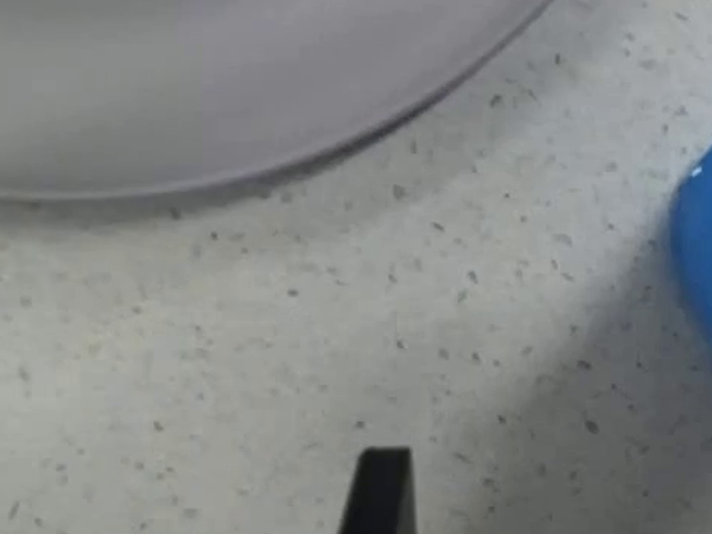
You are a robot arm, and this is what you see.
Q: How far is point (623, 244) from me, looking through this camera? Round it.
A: 27 cm, roughly.
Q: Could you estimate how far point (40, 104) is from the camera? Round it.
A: Looks like 24 cm.
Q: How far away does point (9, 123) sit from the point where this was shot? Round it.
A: Maybe 24 cm.
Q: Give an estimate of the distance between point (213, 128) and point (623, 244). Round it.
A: Best guess: 10 cm.
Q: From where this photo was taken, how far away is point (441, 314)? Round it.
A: 27 cm or so.
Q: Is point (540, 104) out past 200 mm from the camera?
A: yes
